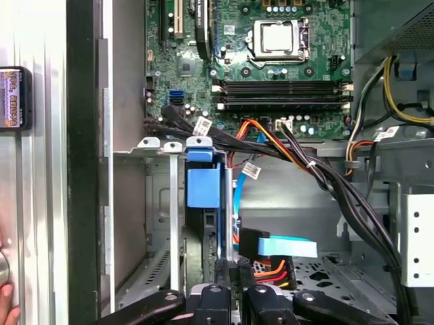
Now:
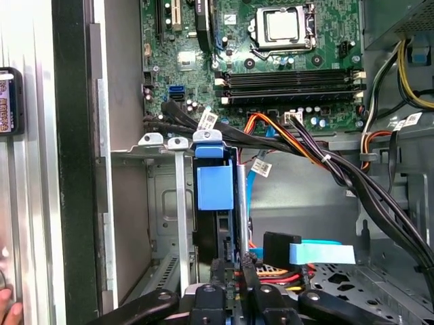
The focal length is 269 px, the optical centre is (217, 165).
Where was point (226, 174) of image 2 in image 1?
[213, 176]
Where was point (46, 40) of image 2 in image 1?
[55, 42]
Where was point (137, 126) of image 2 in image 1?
[138, 127]
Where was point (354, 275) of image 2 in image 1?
[334, 273]
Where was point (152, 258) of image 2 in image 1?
[148, 251]
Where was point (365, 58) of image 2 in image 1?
[355, 71]
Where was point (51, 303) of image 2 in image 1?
[51, 290]
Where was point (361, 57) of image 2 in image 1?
[350, 70]
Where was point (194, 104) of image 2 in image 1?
[192, 108]
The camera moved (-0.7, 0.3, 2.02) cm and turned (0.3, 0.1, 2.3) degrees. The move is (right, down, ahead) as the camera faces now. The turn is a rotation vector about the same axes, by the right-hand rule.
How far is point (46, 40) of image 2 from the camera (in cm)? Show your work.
In image 1: (55, 42)
Lens distortion: small
Without the rotation = (55, 42) rotated by (-0.3, -0.1, -2.3) degrees = (50, 50)
Disparity in y = 50 - 40 = 10 px
Pixels from centre = 50 - 165 = -115 px
Depth = (focal length · move down - pixels from centre · move ahead) / disparity = (269 · 0.3 - (-115) · 2.02) / 10 = (80.7 - (-232.3)) / 10 = 313 / 10 = 31.3 cm
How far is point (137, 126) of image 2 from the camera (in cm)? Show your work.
In image 1: (138, 127)
Lens distortion: small
Without the rotation = (138, 127) rotated by (-0.3, -0.1, -2.3) degrees = (136, 132)
Disparity in y = 132 - 126 = 6 px, too small to triangulate
Depth ≈ 27.0 cm
